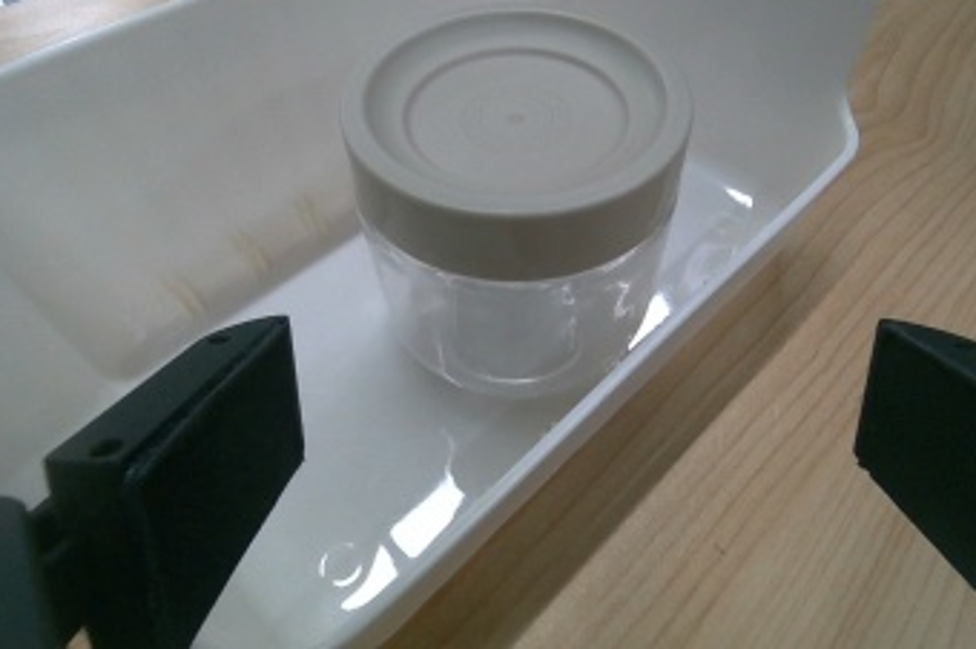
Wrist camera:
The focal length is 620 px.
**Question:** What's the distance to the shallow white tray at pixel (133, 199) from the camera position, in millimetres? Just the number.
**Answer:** 177

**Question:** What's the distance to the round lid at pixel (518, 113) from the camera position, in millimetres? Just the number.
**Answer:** 143

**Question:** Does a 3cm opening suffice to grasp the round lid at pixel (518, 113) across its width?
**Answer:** no

